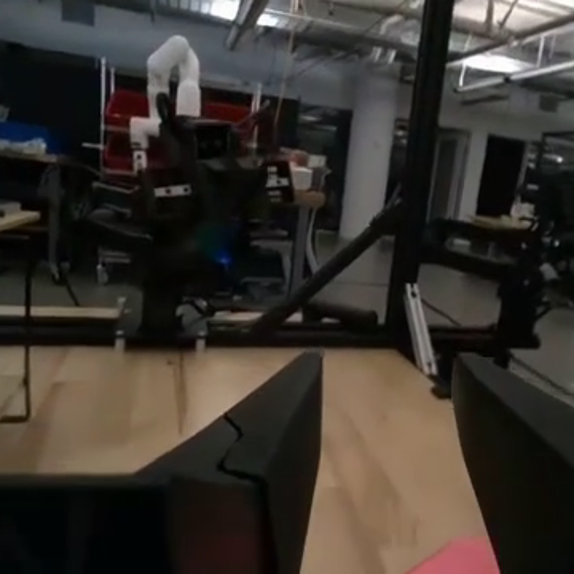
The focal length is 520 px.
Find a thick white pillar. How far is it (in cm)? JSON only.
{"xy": [372, 128], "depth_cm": 507.2}
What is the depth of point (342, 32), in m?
4.928
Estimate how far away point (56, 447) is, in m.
0.436
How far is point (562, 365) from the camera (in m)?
3.358
